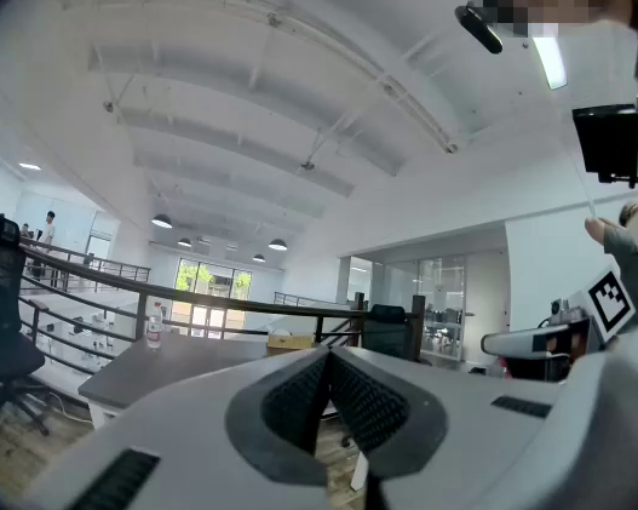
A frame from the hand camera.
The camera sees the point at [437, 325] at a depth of 3.93 meters.
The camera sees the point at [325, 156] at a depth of 3.39 meters.
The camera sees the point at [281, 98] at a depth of 2.19 meters.
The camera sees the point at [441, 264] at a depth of 4.11 meters.
